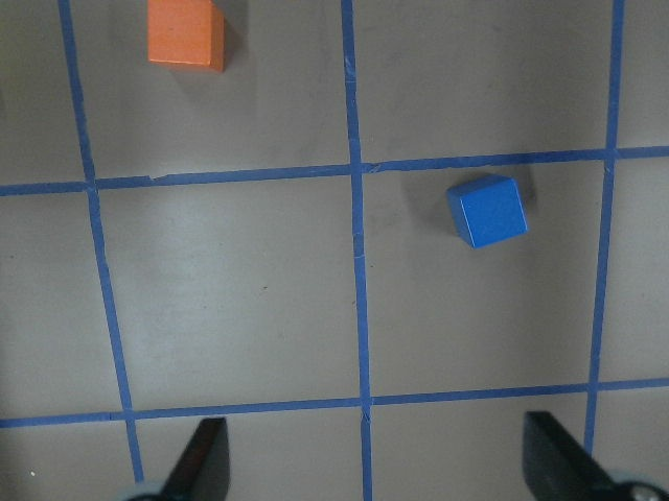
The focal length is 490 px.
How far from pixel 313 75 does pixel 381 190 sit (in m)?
0.120

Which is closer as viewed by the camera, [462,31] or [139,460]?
[462,31]

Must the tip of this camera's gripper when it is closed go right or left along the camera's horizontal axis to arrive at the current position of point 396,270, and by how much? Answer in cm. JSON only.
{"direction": "right", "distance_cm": 4.7}

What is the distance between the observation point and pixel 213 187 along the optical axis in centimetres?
45.3

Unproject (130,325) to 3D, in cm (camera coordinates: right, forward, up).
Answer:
(-20.4, 48.2, -7.3)

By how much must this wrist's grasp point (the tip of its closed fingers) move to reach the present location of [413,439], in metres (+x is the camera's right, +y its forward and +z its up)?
(0.071, 0.361, -0.145)

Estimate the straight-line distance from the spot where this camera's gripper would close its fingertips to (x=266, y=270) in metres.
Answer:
0.325

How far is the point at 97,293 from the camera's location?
474 mm

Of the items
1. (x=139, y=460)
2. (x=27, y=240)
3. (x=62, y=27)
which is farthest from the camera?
(x=139, y=460)

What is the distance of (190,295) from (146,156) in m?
0.139

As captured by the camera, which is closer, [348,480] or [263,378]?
[263,378]

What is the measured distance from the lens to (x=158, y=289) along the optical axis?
0.475 m

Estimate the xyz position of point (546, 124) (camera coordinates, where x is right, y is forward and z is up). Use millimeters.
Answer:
(193, 445, 117)

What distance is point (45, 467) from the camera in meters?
0.516

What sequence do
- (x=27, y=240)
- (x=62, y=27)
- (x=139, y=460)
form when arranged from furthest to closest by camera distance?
1. (x=139, y=460)
2. (x=27, y=240)
3. (x=62, y=27)

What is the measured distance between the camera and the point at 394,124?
44.3 cm

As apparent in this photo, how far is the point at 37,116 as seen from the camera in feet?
1.430

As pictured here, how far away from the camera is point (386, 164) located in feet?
1.479

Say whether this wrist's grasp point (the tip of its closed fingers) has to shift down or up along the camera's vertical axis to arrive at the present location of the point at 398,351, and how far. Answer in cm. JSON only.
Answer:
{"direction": "down", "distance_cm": 4.4}

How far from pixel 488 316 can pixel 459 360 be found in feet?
0.180

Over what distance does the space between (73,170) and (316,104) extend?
232mm

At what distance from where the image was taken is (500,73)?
0.434m

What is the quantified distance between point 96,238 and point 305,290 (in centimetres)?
20.5

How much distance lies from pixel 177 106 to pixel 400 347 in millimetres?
315

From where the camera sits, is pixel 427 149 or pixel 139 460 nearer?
pixel 427 149

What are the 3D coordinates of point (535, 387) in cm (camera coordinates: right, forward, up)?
(21.0, 51.0, -14.3)

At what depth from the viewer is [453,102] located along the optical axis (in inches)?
17.29
